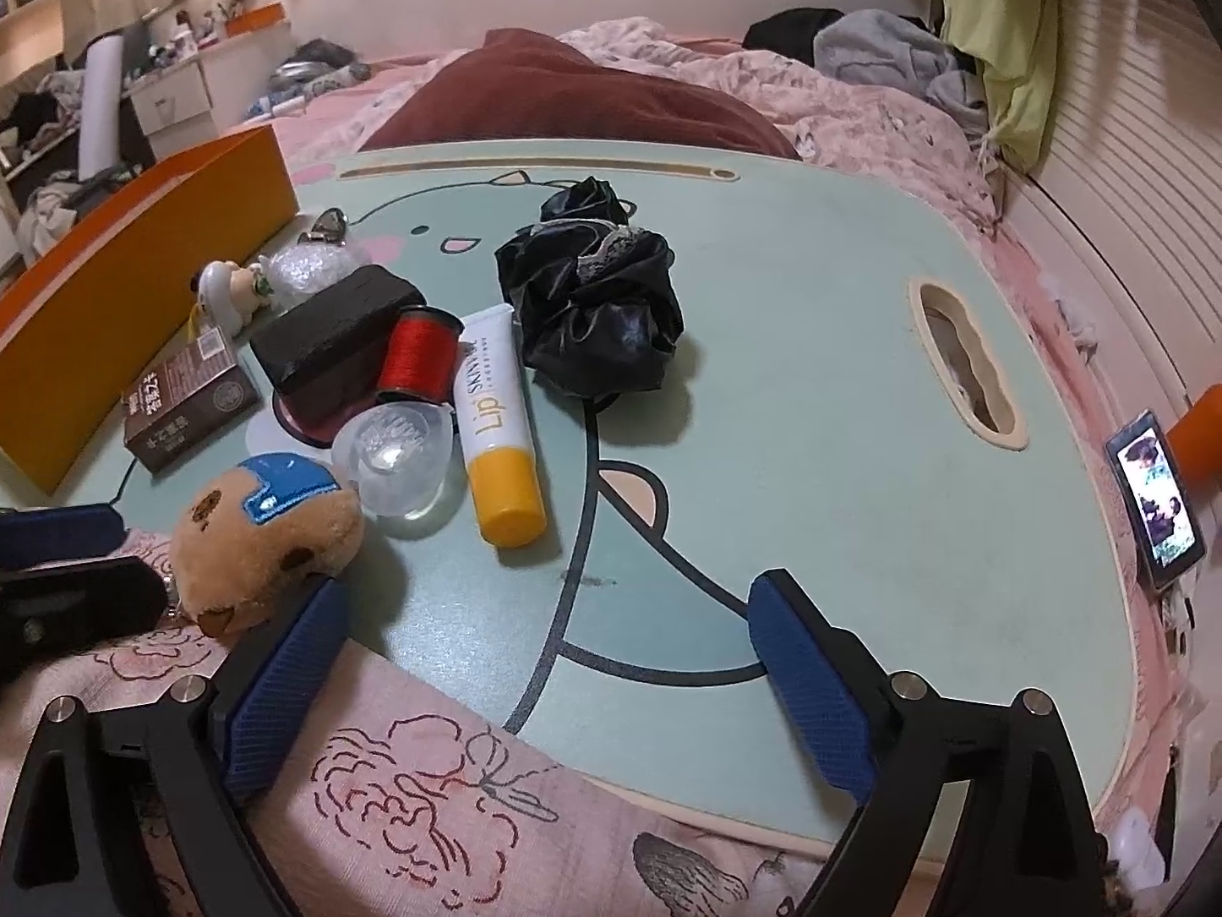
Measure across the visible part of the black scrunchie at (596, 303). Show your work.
Actual span ≈ 5.0 cm
Edge pixels: (515, 317), (671, 269)
Span in the image = √((671 - 515)² + (317 - 269)²) = 163 px
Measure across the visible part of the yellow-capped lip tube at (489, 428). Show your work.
Actual span ≈ 1.9 cm
Edge pixels: (460, 434), (529, 422)
Span in the image = √((529 - 460)² + (434 - 422)²) = 70 px
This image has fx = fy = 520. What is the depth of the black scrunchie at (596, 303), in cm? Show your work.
Depth = focal length · actual span / span in the image = 520 · 5.0 / 163 = 16.0 cm
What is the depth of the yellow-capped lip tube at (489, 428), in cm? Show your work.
Depth = focal length · actual span / span in the image = 520 · 1.9 / 70 = 14.1 cm
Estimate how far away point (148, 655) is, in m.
0.09
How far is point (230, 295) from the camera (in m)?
0.19
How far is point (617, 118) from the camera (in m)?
0.32
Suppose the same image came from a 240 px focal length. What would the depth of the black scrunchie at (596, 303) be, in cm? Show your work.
Depth = focal length · actual span / span in the image = 240 · 5.0 / 163 = 7.4 cm
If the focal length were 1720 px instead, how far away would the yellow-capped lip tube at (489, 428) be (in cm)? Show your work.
Depth = focal length · actual span / span in the image = 1720 · 1.9 / 70 = 46.7 cm
